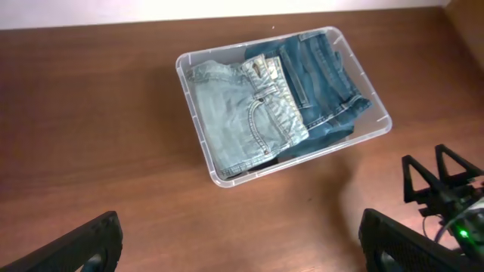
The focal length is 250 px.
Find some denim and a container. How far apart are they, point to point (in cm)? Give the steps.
Denim: at (251, 119), depth ≈ 47.4 cm
Container: at (373, 121), depth ≈ 52.4 cm
Difference in the image plane ≈ 26.5 cm
Depth difference = 52.4 − 47.4 = 5.0 cm
Total distance = √(difference in the image plane² + depth difference²) = √(26.5² + 5.0²) = 27.0 cm
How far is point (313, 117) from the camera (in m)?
0.492
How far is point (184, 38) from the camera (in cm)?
66.3
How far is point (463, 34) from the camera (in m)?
0.840
